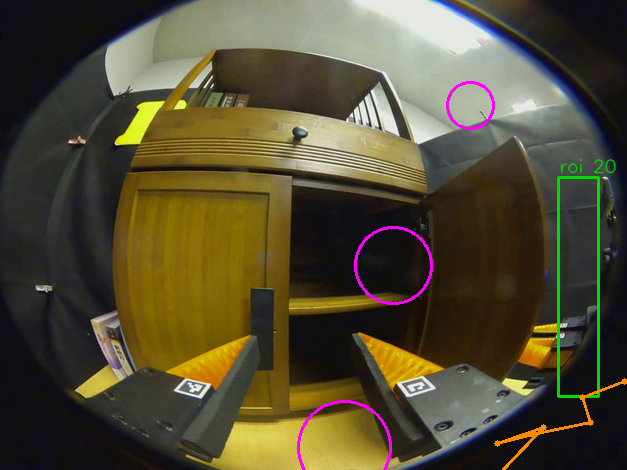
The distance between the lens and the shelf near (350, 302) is 37 cm.
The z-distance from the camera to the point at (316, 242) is 68 cm.
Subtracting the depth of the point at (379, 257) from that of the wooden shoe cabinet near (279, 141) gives -23 cm.
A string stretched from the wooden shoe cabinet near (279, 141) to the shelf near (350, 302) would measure 35 cm.
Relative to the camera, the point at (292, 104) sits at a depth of 71 cm.
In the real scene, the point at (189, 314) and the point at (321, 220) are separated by 52 cm, point to point.
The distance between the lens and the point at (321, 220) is 69 cm.
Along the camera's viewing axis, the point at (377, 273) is 54 cm out.
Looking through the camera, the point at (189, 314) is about 24 cm away.
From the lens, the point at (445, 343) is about 29 cm away.
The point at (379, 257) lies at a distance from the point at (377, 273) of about 5 cm.
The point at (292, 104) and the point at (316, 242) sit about 65 cm from each other.
